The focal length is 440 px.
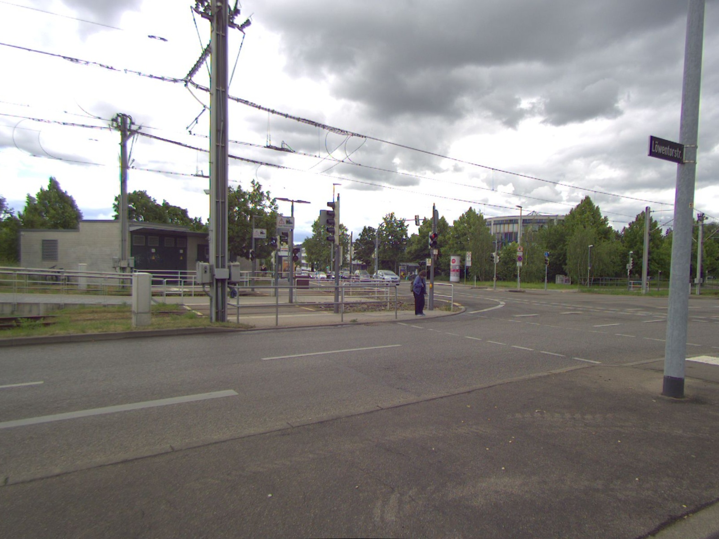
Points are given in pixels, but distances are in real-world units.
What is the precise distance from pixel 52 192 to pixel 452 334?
43886 millimetres

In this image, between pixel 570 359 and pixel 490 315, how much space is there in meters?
7.39

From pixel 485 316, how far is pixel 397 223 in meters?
64.1

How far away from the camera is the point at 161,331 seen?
31.1ft

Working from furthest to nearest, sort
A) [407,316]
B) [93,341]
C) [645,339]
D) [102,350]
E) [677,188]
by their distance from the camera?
[407,316] > [645,339] > [93,341] > [102,350] > [677,188]

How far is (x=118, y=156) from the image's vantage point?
72.0 ft

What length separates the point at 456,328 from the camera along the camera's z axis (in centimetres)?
1113

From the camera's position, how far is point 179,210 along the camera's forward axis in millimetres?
60216

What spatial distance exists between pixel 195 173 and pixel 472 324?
15.7 meters

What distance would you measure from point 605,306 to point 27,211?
4644 centimetres

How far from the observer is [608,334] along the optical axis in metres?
10.6

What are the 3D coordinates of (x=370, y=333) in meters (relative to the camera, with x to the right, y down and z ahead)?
(0.26, 1.40, 10.05)

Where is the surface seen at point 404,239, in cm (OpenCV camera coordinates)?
(791, -503, 7726)

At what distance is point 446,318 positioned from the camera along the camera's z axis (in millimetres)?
13473

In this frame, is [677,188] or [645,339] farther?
[645,339]

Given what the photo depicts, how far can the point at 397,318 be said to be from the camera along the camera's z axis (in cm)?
1290

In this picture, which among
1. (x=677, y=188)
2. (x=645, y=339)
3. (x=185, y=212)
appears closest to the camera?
(x=677, y=188)

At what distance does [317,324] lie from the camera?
11.2 metres

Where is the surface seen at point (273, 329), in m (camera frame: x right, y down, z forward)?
(-2.02, 1.34, 10.34)

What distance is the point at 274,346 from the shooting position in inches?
325

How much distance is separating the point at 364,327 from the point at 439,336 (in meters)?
2.01

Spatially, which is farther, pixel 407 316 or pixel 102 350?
pixel 407 316

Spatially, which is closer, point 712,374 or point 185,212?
point 712,374
